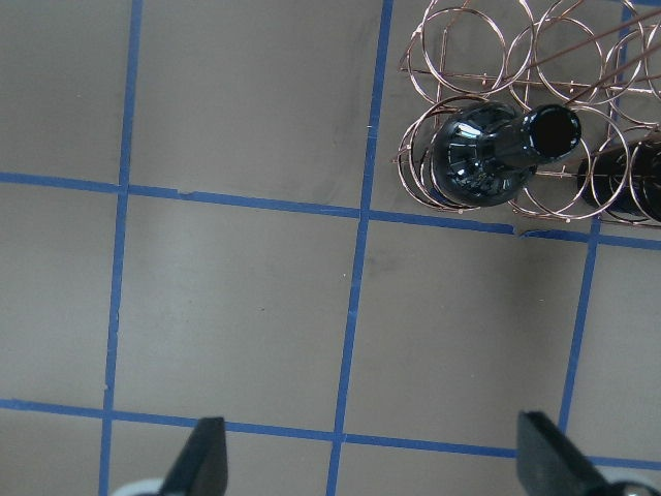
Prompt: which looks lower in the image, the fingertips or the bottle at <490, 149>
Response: the fingertips

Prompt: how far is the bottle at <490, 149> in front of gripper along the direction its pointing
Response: 0.141m

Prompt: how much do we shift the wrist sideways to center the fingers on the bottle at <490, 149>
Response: 0.083m to the right

